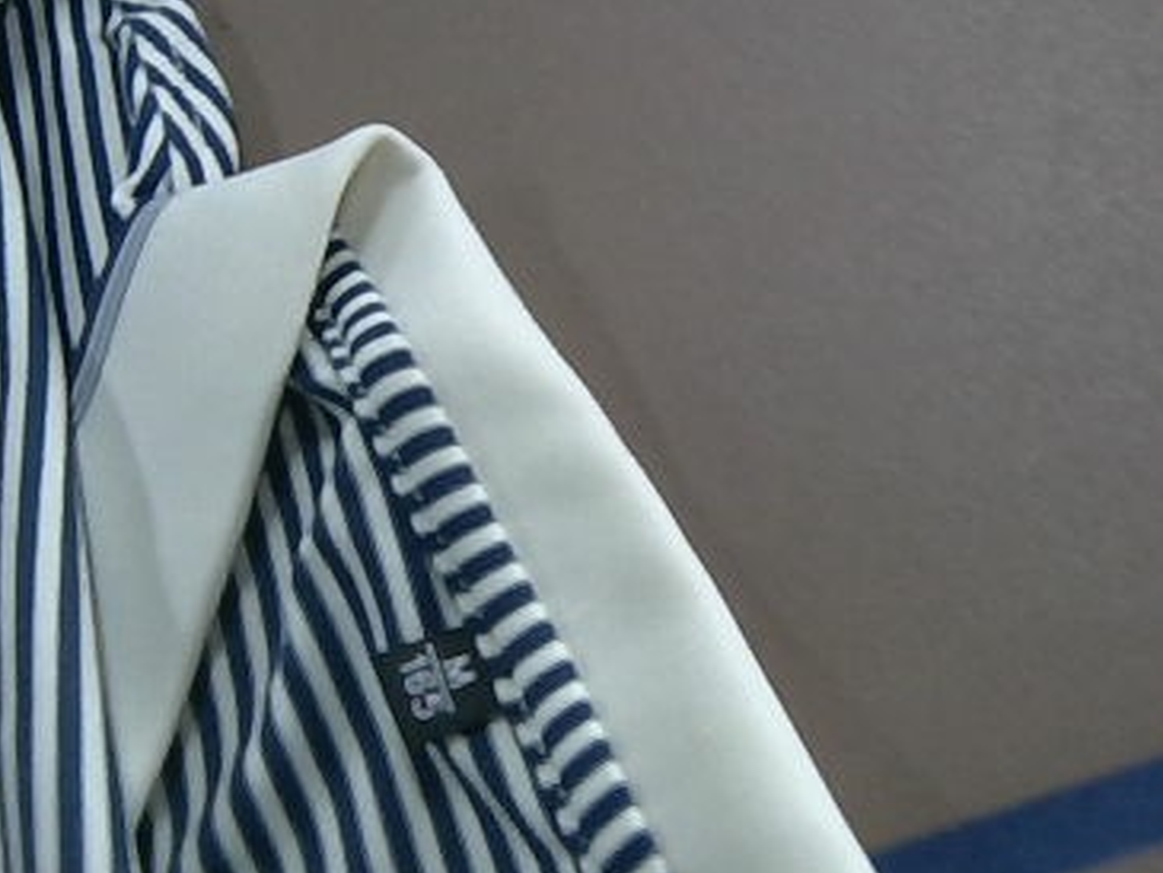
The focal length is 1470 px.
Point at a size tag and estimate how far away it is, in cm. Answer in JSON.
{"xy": [441, 692], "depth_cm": 19.4}
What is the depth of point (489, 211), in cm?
24.4
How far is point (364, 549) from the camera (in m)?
0.205
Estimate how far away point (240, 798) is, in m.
0.196
